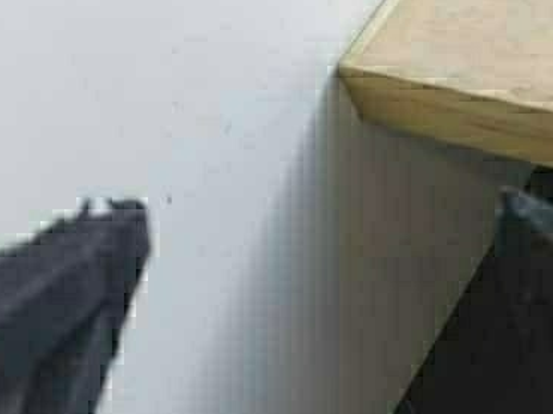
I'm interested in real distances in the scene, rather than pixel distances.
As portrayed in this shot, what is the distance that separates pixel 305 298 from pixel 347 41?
0.26 m

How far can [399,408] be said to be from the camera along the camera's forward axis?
4.111 feet

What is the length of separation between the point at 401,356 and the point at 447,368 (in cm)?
17.5

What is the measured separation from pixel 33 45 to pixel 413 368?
2.484ft

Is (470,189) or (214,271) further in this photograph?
(470,189)

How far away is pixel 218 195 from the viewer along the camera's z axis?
80.5 cm

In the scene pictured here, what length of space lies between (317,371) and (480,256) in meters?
0.35

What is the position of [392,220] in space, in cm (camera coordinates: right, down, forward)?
(12.7, 1.5, 105.5)

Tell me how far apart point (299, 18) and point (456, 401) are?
736 millimetres

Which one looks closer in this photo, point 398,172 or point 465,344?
point 398,172

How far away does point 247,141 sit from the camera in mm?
811

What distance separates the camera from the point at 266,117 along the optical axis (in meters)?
0.82

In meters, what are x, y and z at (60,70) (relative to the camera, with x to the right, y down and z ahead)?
(-0.140, -0.089, 0.635)

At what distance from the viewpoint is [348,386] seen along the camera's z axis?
1.10 meters

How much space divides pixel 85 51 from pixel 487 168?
691 millimetres

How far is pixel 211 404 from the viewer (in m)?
0.90

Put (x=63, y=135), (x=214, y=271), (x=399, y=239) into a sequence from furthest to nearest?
(x=399, y=239)
(x=214, y=271)
(x=63, y=135)

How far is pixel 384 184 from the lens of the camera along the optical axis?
1.02m

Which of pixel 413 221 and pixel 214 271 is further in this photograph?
pixel 413 221

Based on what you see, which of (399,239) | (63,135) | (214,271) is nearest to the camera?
(63,135)

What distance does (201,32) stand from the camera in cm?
72.4

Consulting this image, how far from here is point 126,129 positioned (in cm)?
69.8

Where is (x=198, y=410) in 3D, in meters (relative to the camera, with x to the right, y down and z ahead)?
(-0.070, 0.182, 0.881)
